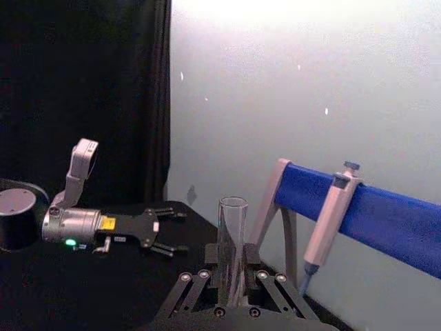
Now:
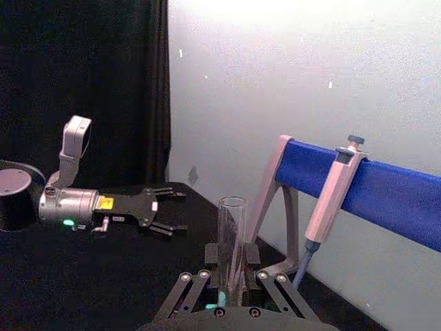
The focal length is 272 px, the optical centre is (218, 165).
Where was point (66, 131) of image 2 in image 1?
[74, 153]
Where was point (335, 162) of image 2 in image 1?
[332, 186]
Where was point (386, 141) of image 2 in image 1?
[380, 167]
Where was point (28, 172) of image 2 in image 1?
[33, 191]
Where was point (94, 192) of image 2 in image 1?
[97, 212]
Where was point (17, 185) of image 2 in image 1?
[22, 205]
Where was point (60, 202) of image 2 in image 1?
[63, 222]
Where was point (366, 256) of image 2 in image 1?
[363, 279]
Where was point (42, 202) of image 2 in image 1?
[45, 222]
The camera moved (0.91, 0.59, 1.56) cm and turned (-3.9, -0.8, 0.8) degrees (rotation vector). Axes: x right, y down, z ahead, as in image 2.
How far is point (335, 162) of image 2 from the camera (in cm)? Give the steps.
Same point in image 1: (332, 186)
Lens distortion: small
Corrected for the turn = (332, 186) rotated by (3.9, 0.8, -0.8) degrees = (336, 166)
Disparity in y = 166 - 162 = 4 px, too small to triangulate
Estimated depth ~ 31.9 cm
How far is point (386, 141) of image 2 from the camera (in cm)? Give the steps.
Same point in image 1: (380, 167)
Lens distortion: small
Corrected for the turn = (380, 167) rotated by (3.9, 0.8, -0.8) degrees = (385, 146)
Disparity in y = 146 - 141 = 5 px, too small to triangulate
Estimated depth ~ 40.5 cm
